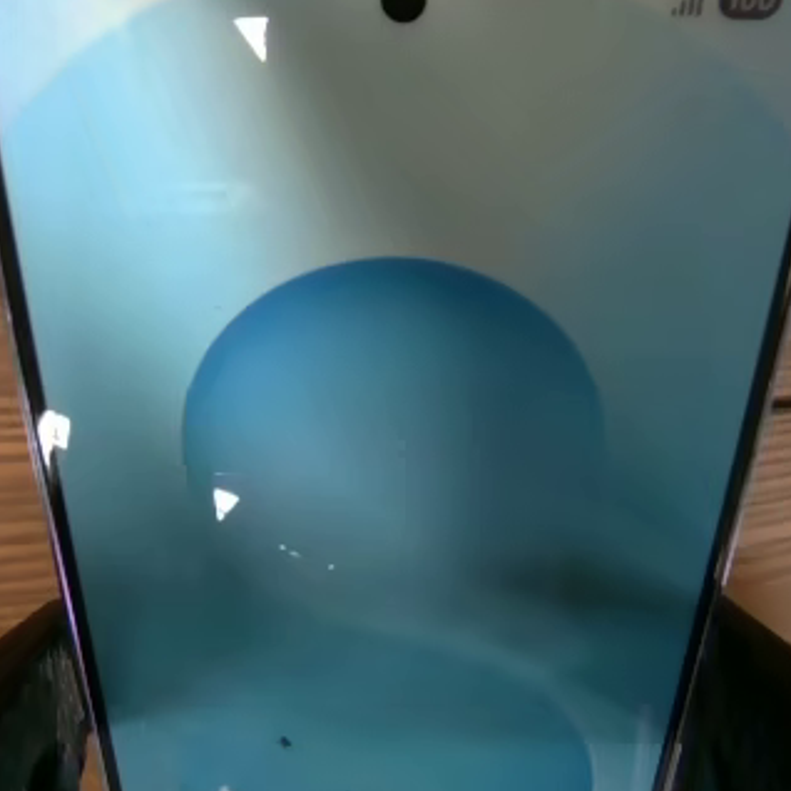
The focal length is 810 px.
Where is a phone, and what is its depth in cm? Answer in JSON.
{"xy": [404, 160], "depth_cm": 6.8}
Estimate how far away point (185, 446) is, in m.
0.077
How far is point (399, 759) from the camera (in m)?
0.094
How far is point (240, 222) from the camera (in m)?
0.069
